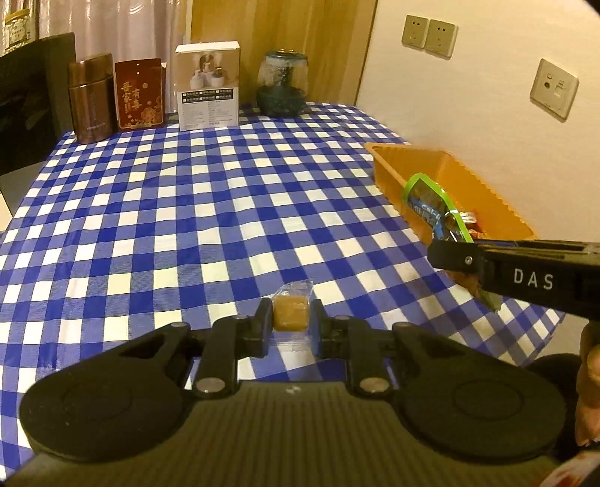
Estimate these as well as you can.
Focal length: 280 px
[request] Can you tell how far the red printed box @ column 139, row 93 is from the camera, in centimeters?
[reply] About 47.9 centimeters from the camera.
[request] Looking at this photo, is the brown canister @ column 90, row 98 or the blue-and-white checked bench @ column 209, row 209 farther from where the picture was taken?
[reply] The brown canister, by depth.
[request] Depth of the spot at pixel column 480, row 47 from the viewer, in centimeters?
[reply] Roughly 37.0 centimeters.
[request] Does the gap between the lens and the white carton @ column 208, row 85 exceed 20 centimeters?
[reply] Yep.
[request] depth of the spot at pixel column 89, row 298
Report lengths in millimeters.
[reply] I'd say 236 millimeters.
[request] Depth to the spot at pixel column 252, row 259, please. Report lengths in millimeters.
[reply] It's about 313 millimeters away.
